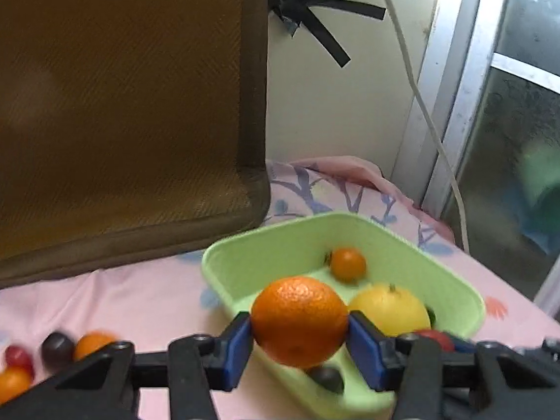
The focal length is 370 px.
Looking at the small orange fruit located at <346, 261>, how wide is it?
[1] 0.033 m
[2] 0.015 m
[3] 0.003 m
[4] 0.007 m
[1] 0.033 m
Work out how far the pink sheet located at <157, 308> is from the camera's viewpoint.
[1] 0.436 m
[2] 0.167 m
[3] 0.270 m
[3] 0.270 m
